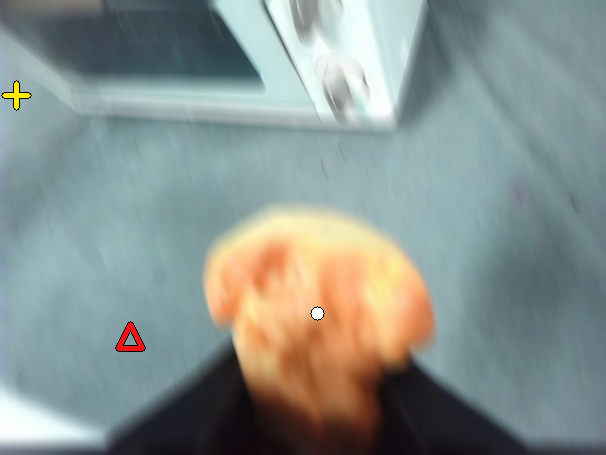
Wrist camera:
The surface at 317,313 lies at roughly 8 cm from the camera.
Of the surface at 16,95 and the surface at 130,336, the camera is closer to the surface at 130,336.
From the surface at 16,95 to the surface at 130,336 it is 41 cm.
